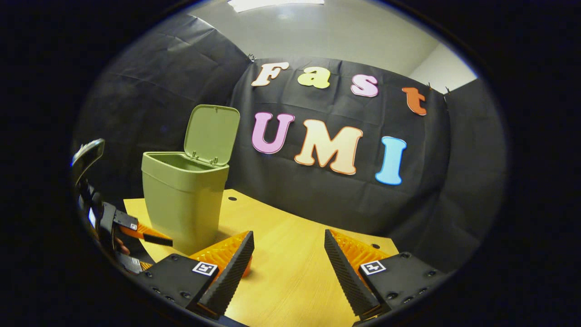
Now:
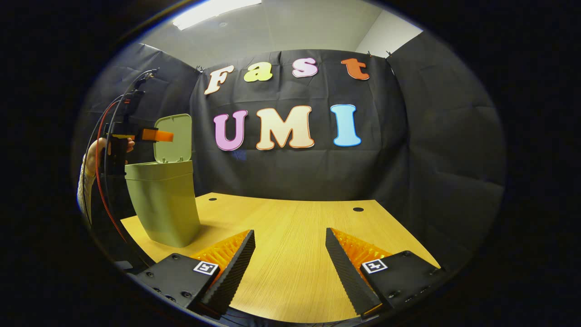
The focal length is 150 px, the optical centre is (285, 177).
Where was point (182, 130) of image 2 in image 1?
[226, 126]
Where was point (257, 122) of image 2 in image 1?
[301, 132]
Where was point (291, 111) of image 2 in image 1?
[341, 130]
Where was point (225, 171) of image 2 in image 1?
[253, 173]
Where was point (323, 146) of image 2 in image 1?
[364, 178]
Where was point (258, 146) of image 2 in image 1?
[297, 159]
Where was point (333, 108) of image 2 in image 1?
[384, 139]
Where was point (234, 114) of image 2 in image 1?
[279, 116]
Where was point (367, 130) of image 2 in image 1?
[410, 172]
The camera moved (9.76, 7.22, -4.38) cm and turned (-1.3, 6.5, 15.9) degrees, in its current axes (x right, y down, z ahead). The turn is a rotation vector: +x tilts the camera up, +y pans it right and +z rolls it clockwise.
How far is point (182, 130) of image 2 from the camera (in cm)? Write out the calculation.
In image 1: (226, 126)
Lens distortion: too large to triangulate
Depth by eye ~ 39.8 cm
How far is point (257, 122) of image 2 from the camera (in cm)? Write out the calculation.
In image 1: (301, 132)
Lens distortion: too large to triangulate
Depth by eye ~ 87.6 cm
